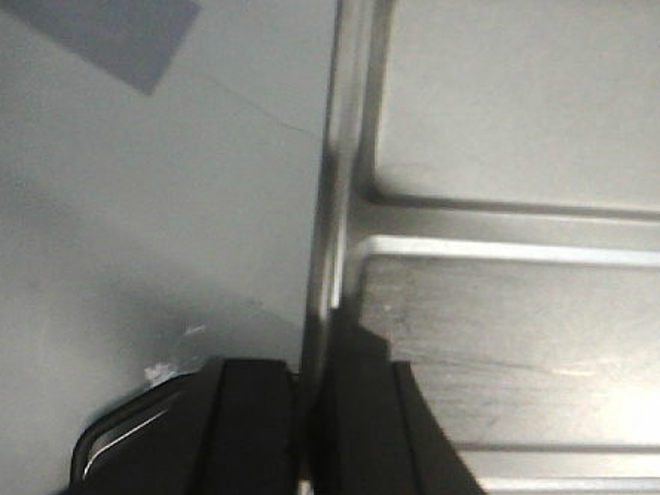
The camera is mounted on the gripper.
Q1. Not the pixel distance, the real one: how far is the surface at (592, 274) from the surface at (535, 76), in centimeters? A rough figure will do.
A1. About 4 cm.

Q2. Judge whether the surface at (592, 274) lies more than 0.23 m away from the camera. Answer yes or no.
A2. No.

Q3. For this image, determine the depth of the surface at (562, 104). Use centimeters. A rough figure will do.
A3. About 13 cm.

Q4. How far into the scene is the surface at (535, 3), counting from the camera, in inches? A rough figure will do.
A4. About 5 in.

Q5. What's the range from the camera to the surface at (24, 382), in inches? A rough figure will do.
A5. About 37 in.

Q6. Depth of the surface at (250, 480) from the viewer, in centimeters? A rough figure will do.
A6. About 9 cm.

